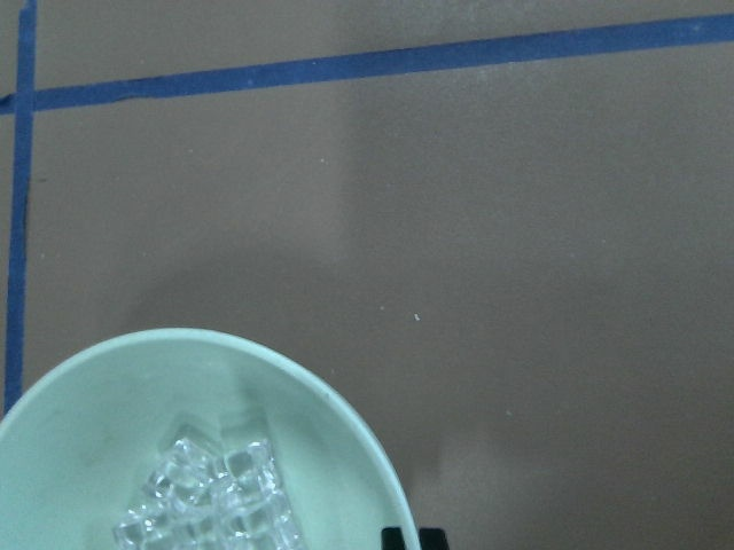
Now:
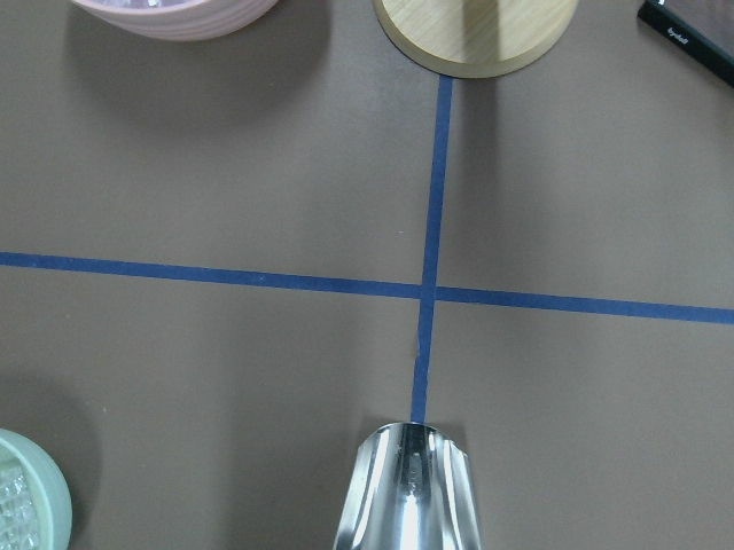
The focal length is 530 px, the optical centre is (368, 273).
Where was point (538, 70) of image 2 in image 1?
out of view
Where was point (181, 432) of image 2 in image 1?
[578, 343]
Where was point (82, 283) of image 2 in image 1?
[340, 98]
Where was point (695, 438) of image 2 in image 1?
out of view
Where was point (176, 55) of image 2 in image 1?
out of view
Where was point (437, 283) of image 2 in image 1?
out of view
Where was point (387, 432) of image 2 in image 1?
out of view
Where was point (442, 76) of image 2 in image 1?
out of view
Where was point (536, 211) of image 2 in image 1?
out of view
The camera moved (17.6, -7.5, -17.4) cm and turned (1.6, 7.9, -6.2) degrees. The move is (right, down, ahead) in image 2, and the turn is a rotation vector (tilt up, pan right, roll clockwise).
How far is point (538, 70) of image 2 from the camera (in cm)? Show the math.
In image 1: out of view, so can't triangulate
Depth by eye ≈ 38.3 cm
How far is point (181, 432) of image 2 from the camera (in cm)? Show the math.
In image 1: (578, 343)
Lens distortion: small
Without the rotation = (578, 343) rotated by (-1.6, -7.9, 6.2) degrees = (489, 372)
Disparity in x = 489 − 181 = 308 px
Pixels from centre = 489 − 368 = 121 px
Depth = (focal length × move right − pixels from centre × move ahead) / disparity = (530 × 17.6 − 121 × (-17.4)) / 308 = (9328 − (-2105.4)) / 308 = 11433.4 / 308 = 37.1 cm
